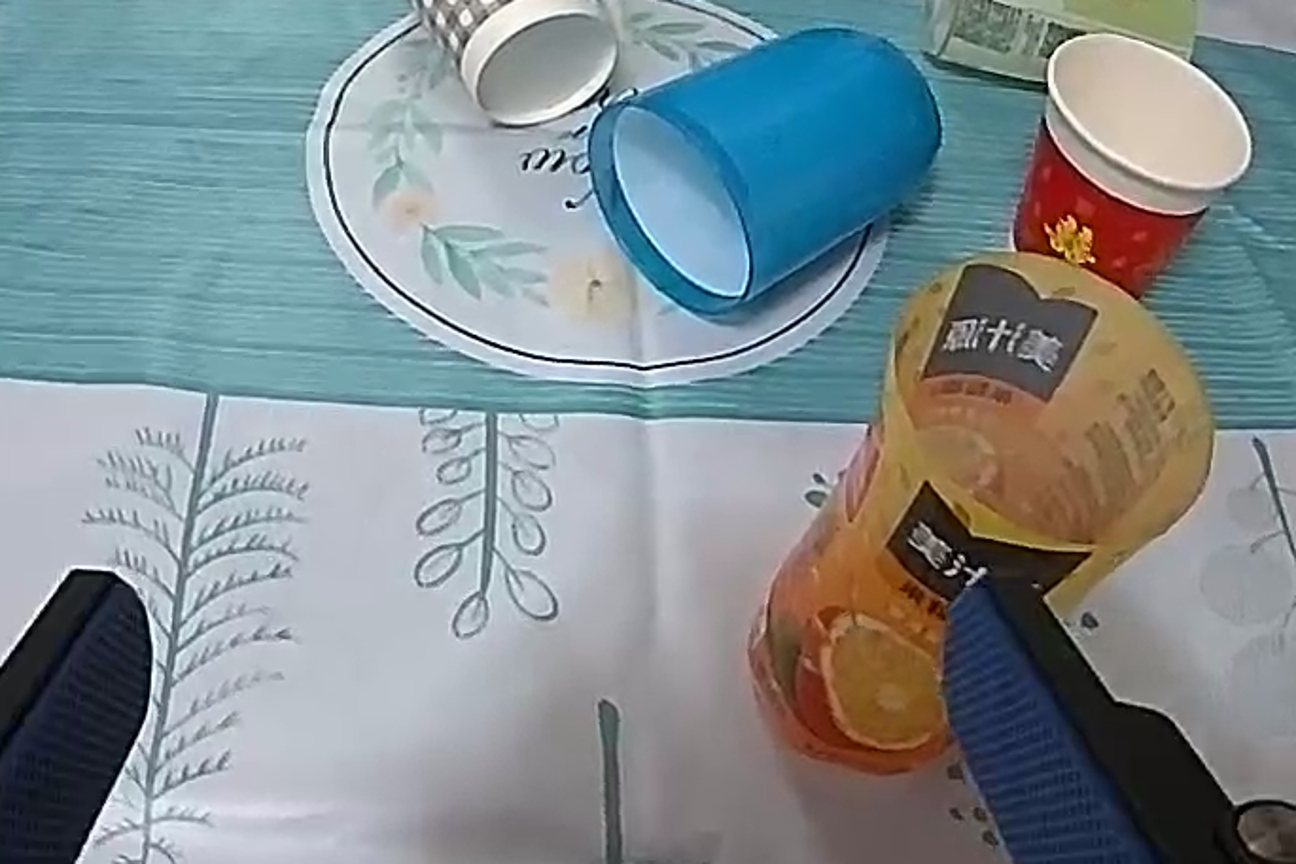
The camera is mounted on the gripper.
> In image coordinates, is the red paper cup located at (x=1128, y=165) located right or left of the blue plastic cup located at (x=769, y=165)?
right
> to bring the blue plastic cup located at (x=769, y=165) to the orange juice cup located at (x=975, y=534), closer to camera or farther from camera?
closer
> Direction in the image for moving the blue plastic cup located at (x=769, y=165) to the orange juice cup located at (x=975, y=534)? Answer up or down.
down
